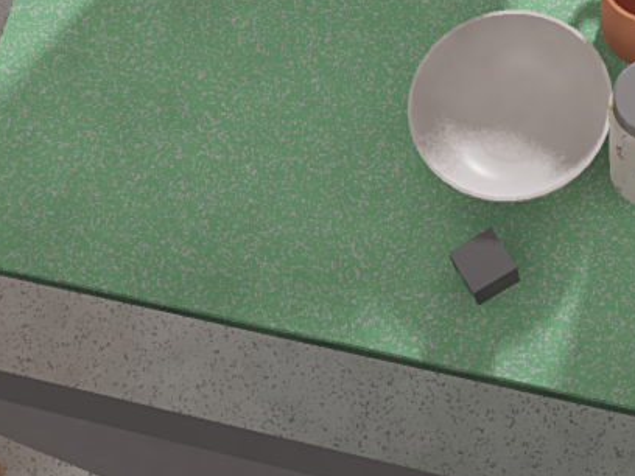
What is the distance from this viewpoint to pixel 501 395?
1.981 meters

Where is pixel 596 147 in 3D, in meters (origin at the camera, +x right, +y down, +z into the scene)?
(0.203, -0.066, 1.055)

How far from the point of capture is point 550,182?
1.085 m

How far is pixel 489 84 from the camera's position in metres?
1.134

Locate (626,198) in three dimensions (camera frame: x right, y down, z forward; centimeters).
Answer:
(23.1, -3.0, 108.3)

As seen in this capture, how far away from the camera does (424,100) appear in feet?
3.651

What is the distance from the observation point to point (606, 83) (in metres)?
1.070

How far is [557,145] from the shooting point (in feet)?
3.636

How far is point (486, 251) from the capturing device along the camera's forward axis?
106.1cm

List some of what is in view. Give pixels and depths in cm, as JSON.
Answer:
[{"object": "cube", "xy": [484, 266], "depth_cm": 105.8}]

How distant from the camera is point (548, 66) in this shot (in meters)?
1.120
